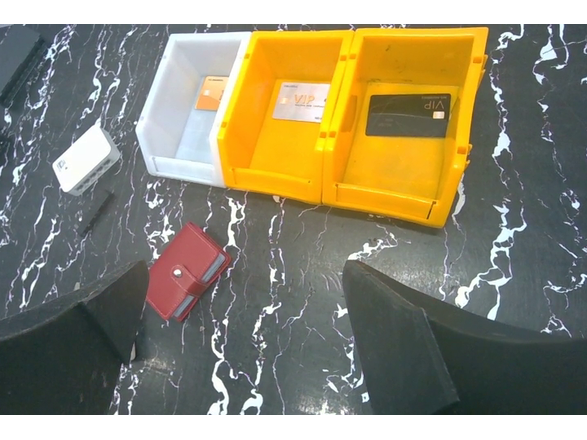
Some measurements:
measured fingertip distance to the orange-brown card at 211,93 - 41.7 cm
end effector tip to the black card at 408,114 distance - 34.1 cm
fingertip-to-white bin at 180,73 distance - 40.9 cm
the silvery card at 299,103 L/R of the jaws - right
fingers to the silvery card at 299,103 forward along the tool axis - 32.5 cm
